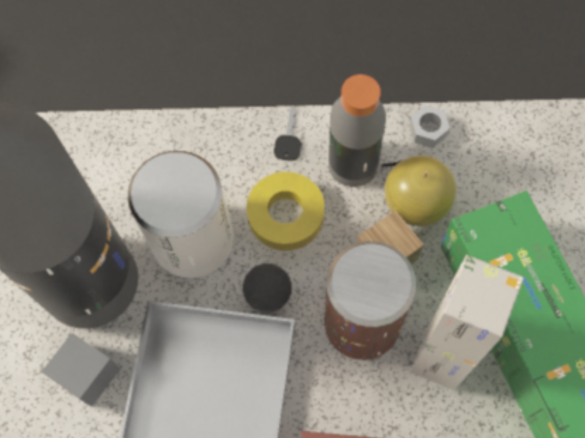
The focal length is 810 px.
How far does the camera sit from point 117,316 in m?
0.711

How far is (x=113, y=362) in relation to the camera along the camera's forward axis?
67.1 cm

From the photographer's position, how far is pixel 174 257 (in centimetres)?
67.0

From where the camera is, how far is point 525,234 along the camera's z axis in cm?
66.2

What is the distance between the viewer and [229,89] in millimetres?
1850

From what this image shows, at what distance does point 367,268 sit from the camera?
596 millimetres

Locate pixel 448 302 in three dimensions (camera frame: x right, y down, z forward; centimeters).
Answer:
(10.0, 5.3, 51.6)

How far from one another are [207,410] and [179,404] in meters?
0.024

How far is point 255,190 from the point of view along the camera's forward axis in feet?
2.411

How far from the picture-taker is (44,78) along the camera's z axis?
73.71 inches

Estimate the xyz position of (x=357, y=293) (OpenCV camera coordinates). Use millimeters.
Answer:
(47, 54, 589)

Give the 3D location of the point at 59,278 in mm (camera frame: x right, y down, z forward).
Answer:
(-167, 43, 588)

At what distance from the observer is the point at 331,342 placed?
27.11 inches
